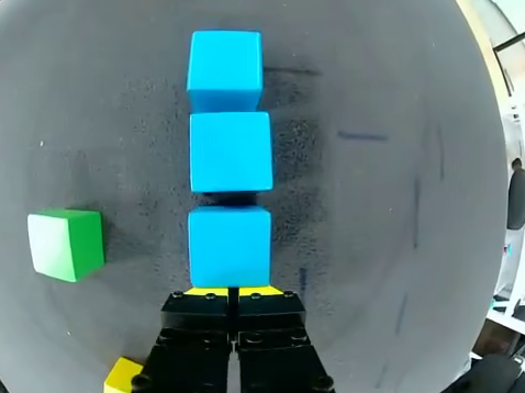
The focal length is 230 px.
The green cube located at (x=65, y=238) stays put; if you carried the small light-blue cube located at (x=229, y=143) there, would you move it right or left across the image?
left
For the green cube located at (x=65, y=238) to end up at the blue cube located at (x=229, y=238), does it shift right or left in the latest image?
right
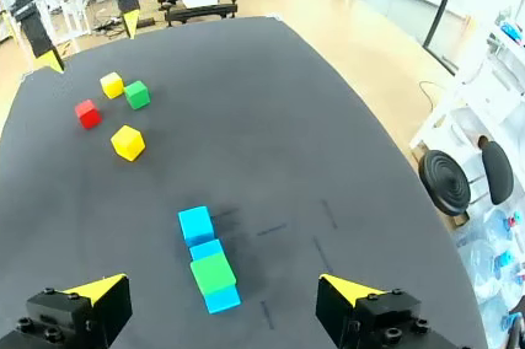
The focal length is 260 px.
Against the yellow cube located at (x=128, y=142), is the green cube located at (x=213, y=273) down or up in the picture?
down
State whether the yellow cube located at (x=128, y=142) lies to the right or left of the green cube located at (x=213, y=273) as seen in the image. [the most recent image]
left
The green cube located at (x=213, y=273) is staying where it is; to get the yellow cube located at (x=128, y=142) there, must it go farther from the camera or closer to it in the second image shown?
closer
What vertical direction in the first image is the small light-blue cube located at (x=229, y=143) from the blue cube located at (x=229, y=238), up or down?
up
